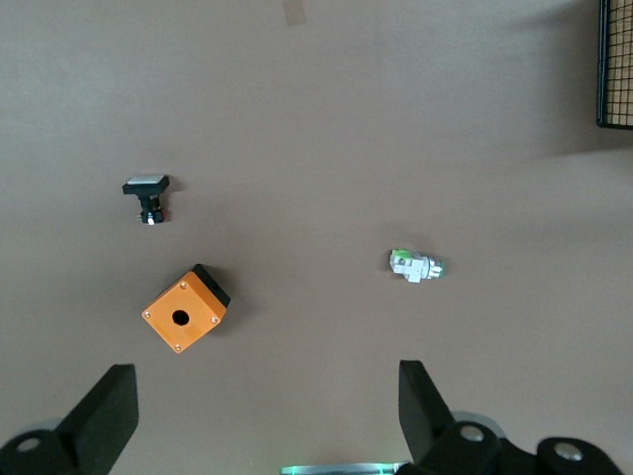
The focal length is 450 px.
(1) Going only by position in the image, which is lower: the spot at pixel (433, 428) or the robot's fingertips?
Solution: In the image, the spot at pixel (433, 428) appears lower than the robot's fingertips.
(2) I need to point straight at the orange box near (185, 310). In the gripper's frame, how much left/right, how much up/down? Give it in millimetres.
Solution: Aligning the claw with the orange box near (185, 310) in the gripper's frame takes 130 millimeters left and 102 millimeters down.
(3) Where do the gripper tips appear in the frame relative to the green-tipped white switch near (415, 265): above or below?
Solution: In the frame, the gripper tips are below the green-tipped white switch near (415, 265).
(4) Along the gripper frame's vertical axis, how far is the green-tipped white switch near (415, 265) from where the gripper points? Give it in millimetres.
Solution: The up/down offset of the green-tipped white switch near (415, 265) from the tool axis, in the gripper's frame, is 47 millimeters down.
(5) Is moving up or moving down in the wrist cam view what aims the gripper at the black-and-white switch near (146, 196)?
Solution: Aiming the end effector at the black-and-white switch near (146, 196) requires, in the camera image, a move up.
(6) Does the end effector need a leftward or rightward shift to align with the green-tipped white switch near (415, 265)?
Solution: With respect to the fingers, the green-tipped white switch near (415, 265) is located on the right.
